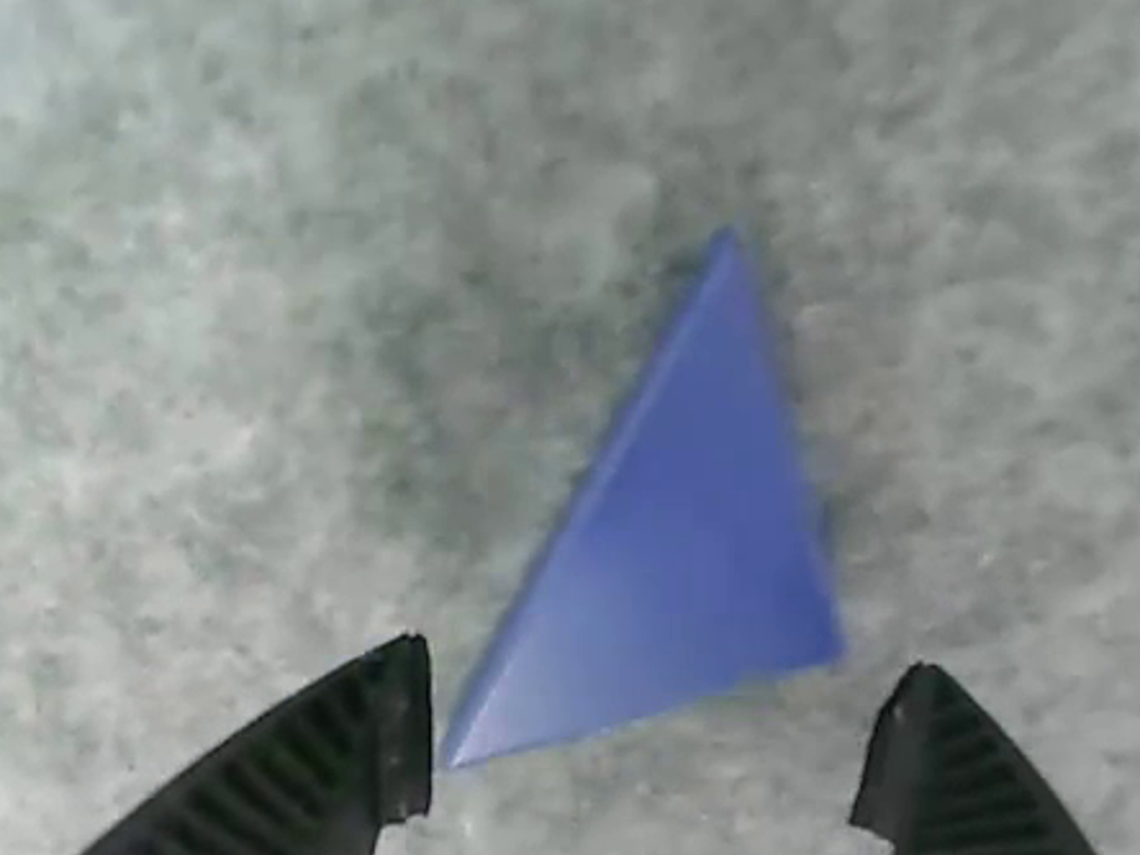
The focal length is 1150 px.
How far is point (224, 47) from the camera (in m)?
0.117
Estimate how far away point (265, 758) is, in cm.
10.4
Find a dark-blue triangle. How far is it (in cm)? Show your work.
Position in the image: (681, 530)
Opposite edges: (575, 491), (840, 638)
Span in pixels = √((840 - 575)² + (638 - 491)²) = 303 px
Actual span ≈ 3.3 cm
Depth = focal length · actual span / span in pixels = 1150 · 3.3 / 303 = 12.5 cm
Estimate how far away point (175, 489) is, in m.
0.133
